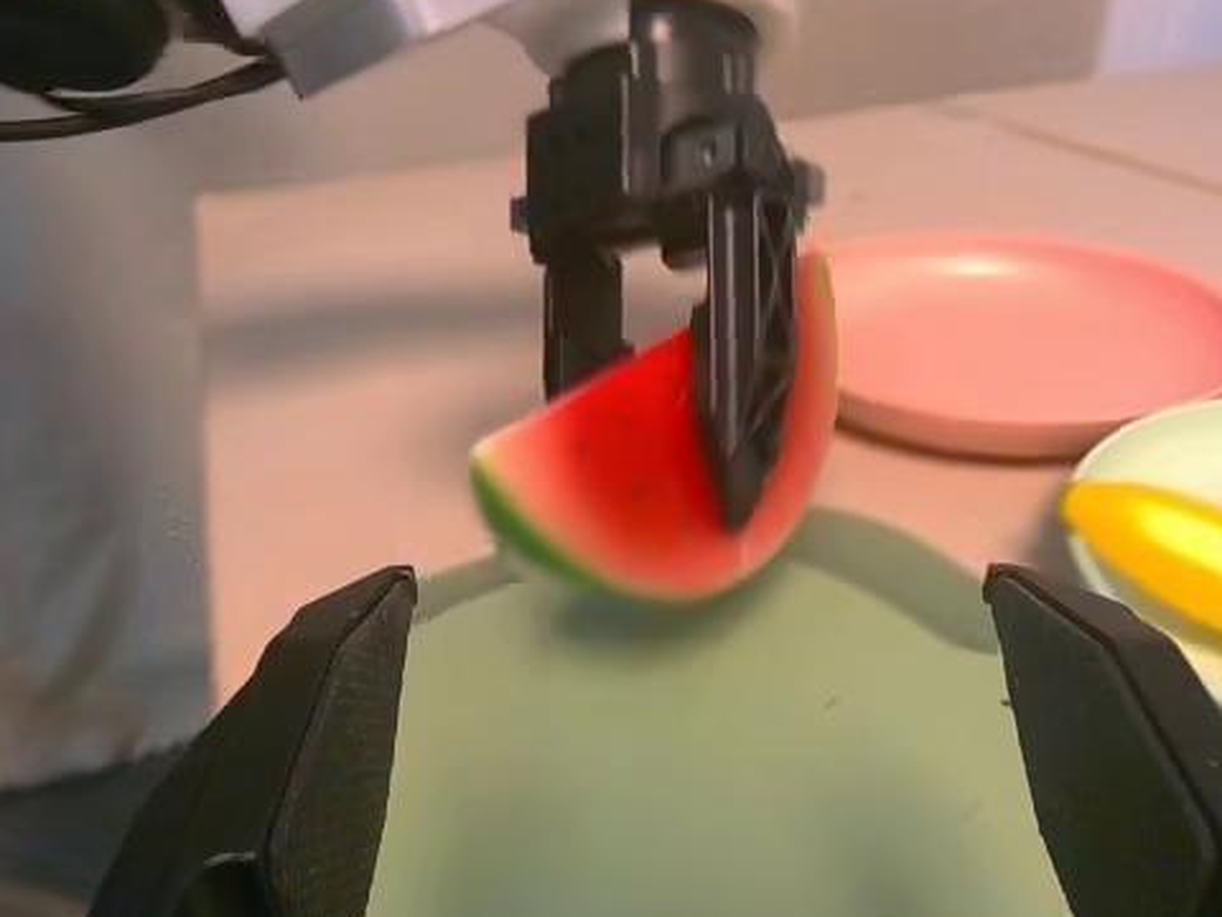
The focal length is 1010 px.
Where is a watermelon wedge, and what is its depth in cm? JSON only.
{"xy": [594, 492], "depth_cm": 22.1}
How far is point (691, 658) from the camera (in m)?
0.275
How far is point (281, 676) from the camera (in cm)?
9.8
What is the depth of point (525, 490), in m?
0.211
